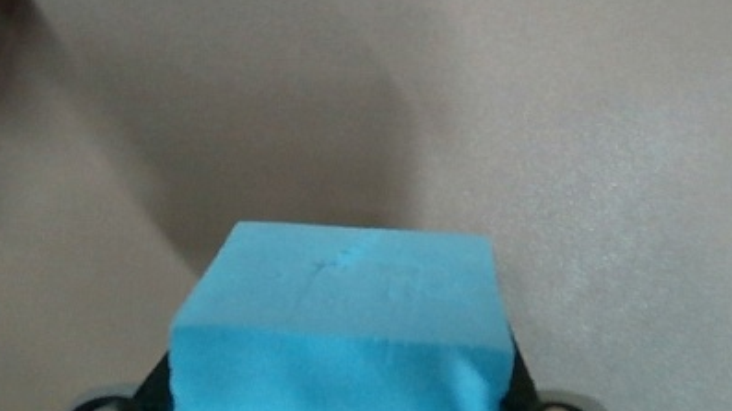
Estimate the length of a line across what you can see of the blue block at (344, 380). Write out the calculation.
Actual span ~ 5.8 cm
Opposite edges: (172, 380), (507, 380)
Apparent span = 507 - 172 = 335 px
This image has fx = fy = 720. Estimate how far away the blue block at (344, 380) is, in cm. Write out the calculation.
Distance from the camera = focal length * actual span / apparent span = 720 * 5.8 / 335 = 12.5 cm
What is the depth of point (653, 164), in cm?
21.8
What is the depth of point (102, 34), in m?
0.208
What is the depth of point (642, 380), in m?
0.233
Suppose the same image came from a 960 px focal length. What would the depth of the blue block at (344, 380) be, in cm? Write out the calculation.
Distance from the camera = focal length * actual span / apparent span = 960 * 5.8 / 335 = 16.6 cm
